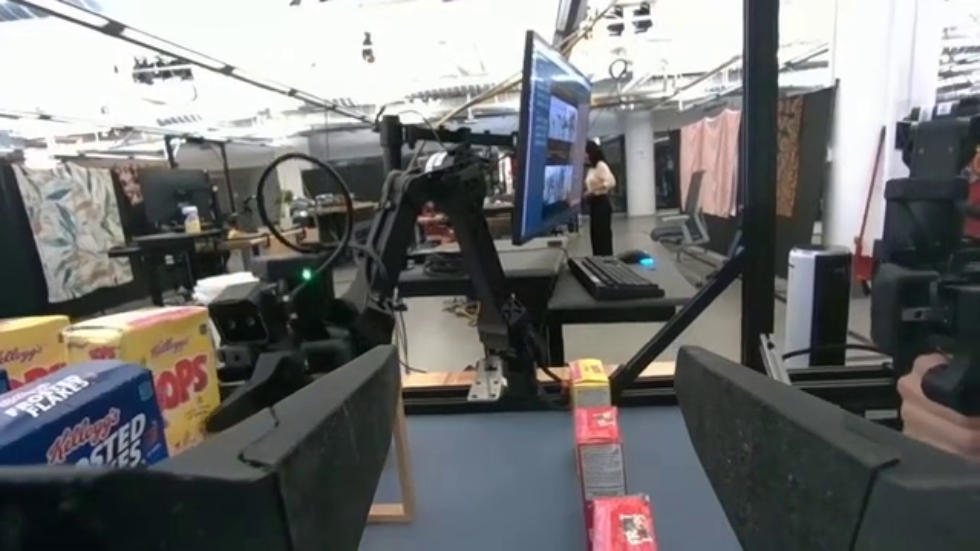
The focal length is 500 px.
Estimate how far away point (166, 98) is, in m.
4.91
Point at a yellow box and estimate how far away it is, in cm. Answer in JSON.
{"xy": [158, 337], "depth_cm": 31.1}
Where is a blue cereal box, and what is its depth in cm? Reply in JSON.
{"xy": [80, 418], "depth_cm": 18.9}
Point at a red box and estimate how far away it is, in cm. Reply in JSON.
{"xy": [620, 515], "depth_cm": 34.9}
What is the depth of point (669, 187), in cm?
510.9
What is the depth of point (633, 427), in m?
0.71
